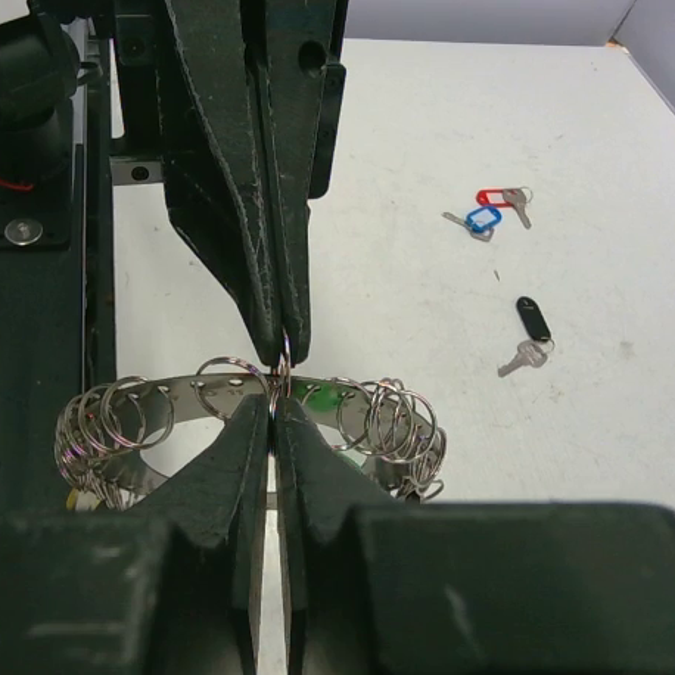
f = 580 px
How much farther forward along the approach axis is the green tag at (322, 398) than the fingertips?
0.7 inches
The green tag at (322, 398) is on the left or the right of the end effector?
Right
